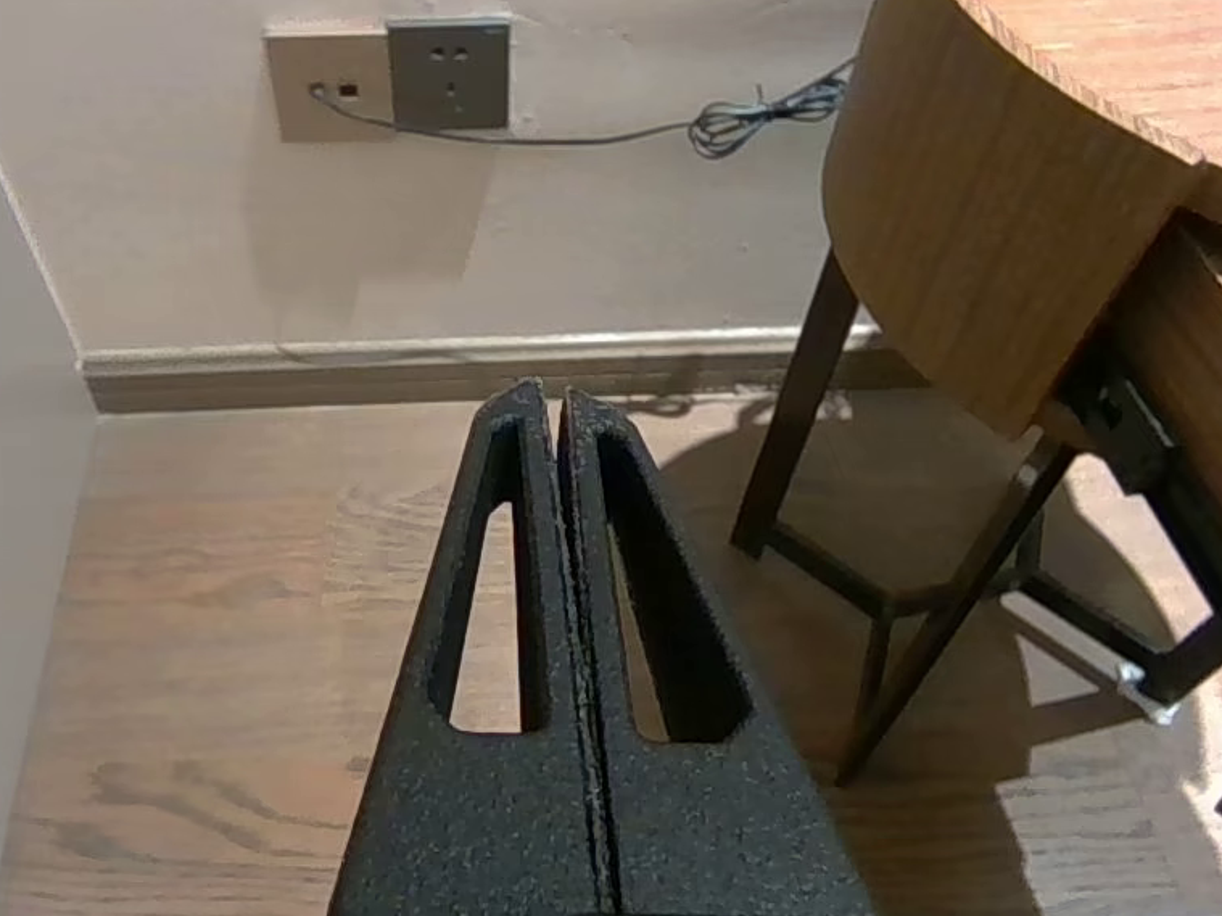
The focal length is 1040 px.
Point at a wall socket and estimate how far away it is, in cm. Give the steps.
Pixel: (419, 71)
Edge pixels: (272, 89), (507, 72)
Apparent span = √((507 − 272)² + (89 − 72)²) = 236 px
Physical span ≈ 17.3 cm
Depth = focal length × physical span ÷ apparent span = 1040 × 17.3 ÷ 236 = 76.2 cm
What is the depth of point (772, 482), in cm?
84.9
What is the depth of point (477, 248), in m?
0.91
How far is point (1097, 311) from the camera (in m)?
0.40
